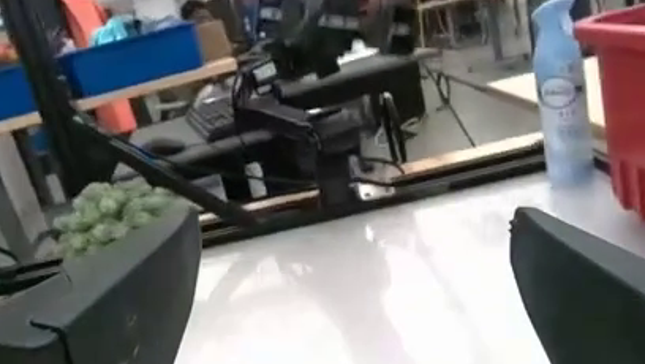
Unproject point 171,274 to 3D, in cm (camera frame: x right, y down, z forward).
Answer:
(-2.6, 1.6, 8.7)

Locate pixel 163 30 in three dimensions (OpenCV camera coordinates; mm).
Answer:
(-698, -661, 2162)

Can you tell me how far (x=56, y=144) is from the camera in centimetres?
75.2

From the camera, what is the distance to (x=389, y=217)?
778 mm

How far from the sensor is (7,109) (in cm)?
187.7

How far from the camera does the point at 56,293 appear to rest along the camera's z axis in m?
0.066

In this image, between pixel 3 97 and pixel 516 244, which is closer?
pixel 516 244

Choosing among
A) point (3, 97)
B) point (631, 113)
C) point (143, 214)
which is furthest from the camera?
point (3, 97)

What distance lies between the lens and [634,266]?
79 mm

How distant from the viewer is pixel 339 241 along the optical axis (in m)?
0.735

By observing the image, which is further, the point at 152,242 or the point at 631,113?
the point at 631,113

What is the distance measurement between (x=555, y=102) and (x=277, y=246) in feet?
1.440

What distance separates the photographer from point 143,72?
216.5 centimetres

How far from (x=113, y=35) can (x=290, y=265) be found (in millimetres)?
1871

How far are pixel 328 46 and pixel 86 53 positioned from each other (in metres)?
1.818

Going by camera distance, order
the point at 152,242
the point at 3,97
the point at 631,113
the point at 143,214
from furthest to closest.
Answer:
the point at 3,97 → the point at 143,214 → the point at 631,113 → the point at 152,242

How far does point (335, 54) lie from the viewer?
61.8 cm

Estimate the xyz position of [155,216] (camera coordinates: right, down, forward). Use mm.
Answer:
(-238, 48, 720)

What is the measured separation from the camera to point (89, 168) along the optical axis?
2.573 ft

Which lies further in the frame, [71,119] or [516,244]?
[71,119]

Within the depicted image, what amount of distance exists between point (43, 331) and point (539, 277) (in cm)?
8.1

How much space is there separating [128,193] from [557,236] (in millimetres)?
706

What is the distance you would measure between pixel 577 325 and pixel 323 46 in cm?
55.4
